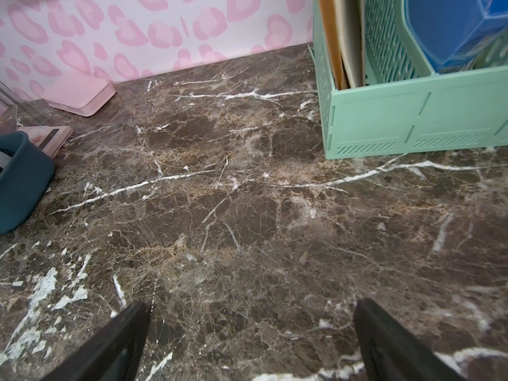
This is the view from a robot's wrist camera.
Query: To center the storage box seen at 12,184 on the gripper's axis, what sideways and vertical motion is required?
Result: left: 36.1 cm, down: 4.8 cm
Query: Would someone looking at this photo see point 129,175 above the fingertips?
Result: yes
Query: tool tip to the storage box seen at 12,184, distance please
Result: ~42.9 cm
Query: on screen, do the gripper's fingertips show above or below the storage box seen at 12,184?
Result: below
